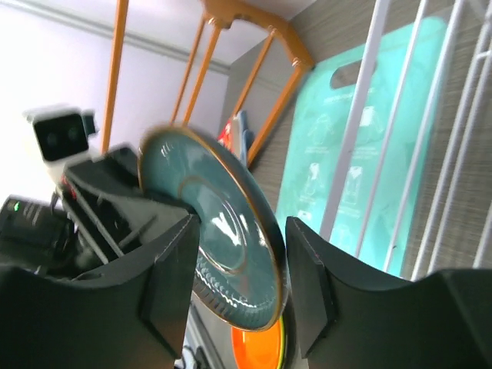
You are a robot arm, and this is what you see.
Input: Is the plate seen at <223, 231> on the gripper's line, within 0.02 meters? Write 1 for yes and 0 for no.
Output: 0
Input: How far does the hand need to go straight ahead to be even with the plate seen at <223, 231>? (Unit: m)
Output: 0.015
